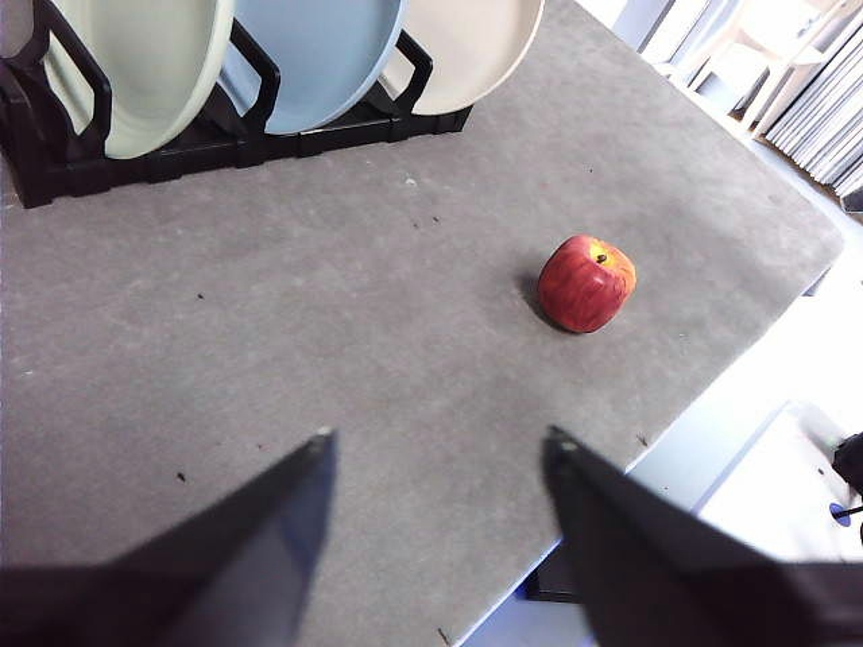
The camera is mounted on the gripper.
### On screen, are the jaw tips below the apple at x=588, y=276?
yes

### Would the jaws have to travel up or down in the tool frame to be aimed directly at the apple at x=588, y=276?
down

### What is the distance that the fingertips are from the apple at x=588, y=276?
0.359 m

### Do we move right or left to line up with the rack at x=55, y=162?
left

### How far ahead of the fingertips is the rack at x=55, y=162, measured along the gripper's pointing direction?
0.286 m

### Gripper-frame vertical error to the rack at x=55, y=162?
up 0.032 m

